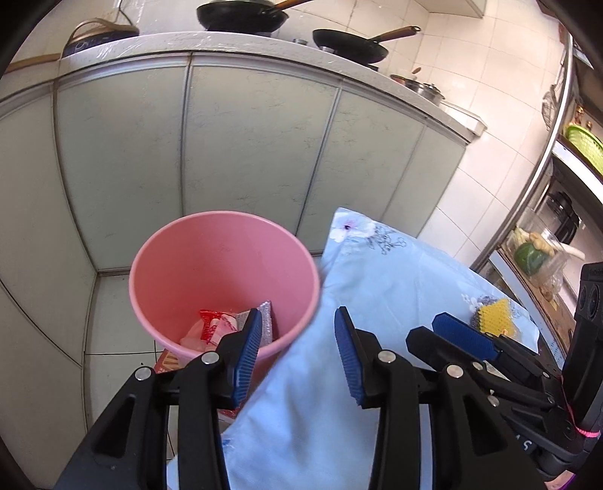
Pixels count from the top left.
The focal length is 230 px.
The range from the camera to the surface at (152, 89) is 13.5 inches.
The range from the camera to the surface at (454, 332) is 5.5 inches.
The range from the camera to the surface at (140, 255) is 8.9 inches.
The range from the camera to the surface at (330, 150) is 25.6 inches.
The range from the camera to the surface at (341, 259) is 12.5 inches.
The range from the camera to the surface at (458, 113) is 28.6 inches.
